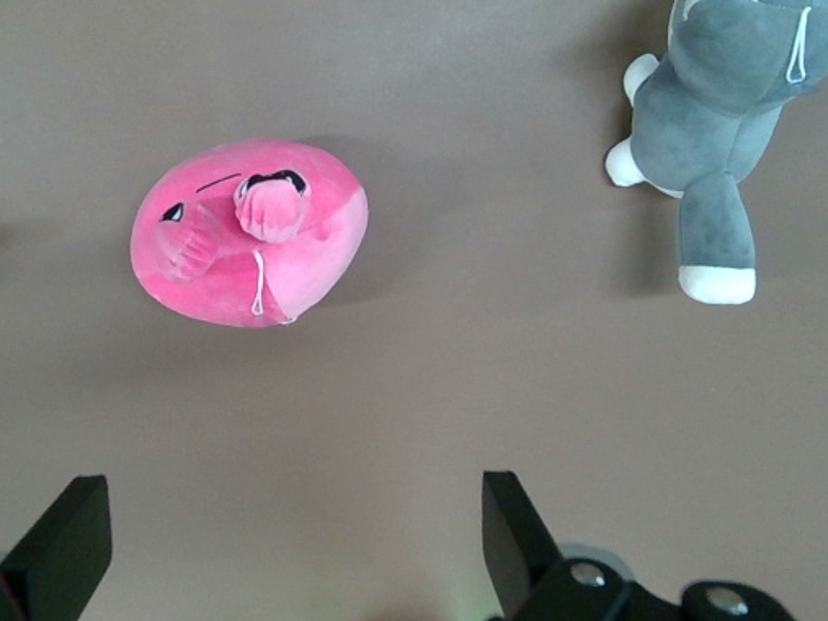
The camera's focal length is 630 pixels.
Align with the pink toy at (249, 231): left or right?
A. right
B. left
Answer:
B
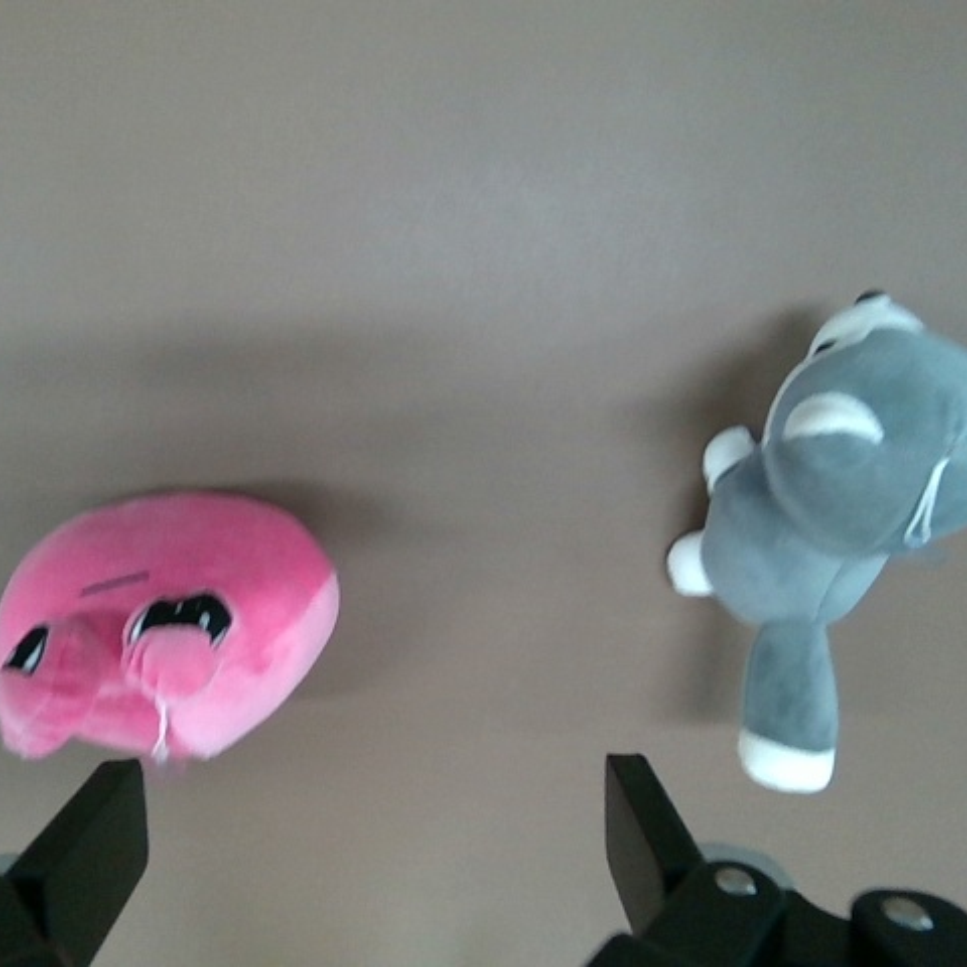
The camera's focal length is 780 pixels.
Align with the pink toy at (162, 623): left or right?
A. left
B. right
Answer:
A
